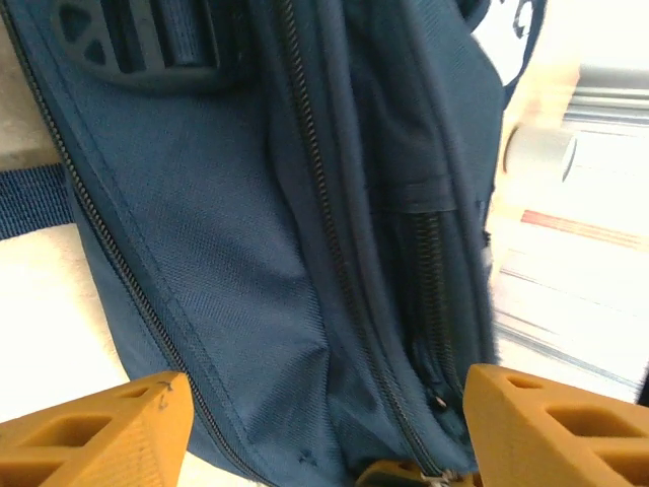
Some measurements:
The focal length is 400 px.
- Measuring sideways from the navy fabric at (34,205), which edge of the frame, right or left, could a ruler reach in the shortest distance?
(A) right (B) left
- B
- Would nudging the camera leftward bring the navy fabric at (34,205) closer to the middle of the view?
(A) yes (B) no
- A
